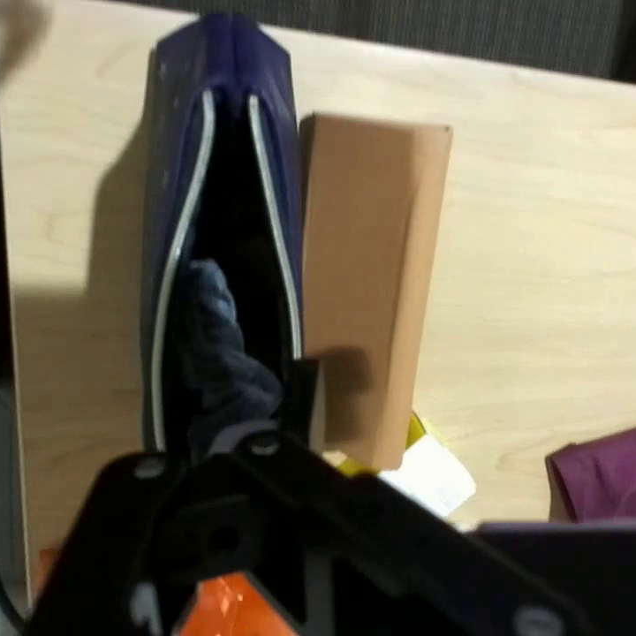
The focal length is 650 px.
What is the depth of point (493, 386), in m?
0.391
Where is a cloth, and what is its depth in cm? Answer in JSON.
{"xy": [238, 387], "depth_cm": 21.6}
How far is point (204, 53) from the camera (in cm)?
21.5
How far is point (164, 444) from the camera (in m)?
0.215
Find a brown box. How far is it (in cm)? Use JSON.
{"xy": [379, 162], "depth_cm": 27.8}
